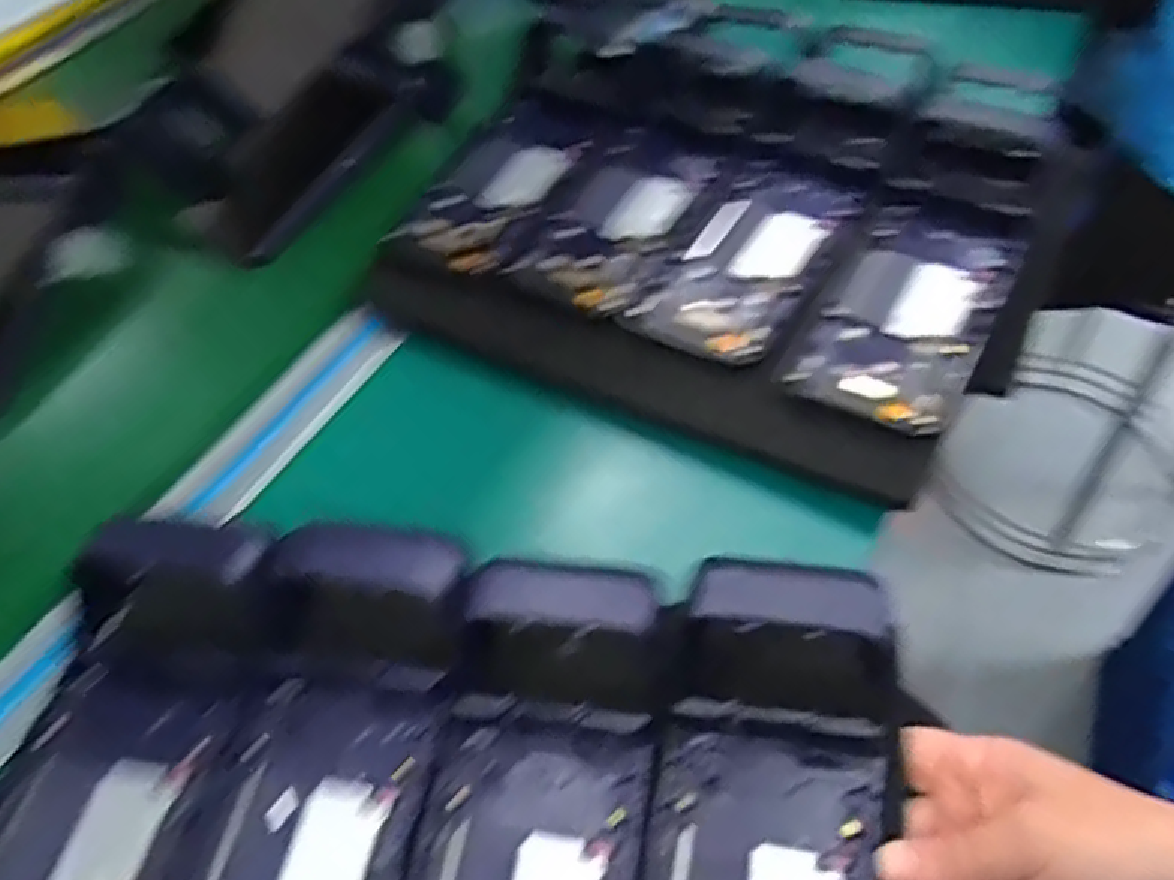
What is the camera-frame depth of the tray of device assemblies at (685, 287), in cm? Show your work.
Edges: (434, 181), (1008, 383)
Physical span across the view ≈ 36.7 cm
Span in pixels = √((1008 - 434)² + (383 - 181)²) = 609 px
Focal length ≈ 960 px
Depth = focal length · physical span / span in pixels = 960 · 36.7 / 609 = 57.9 cm
